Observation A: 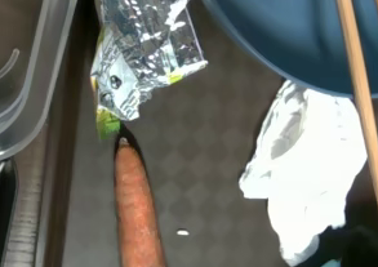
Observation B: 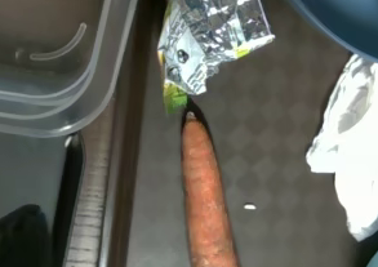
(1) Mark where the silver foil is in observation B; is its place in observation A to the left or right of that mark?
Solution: Left.
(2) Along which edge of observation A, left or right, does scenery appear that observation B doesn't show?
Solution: Right.
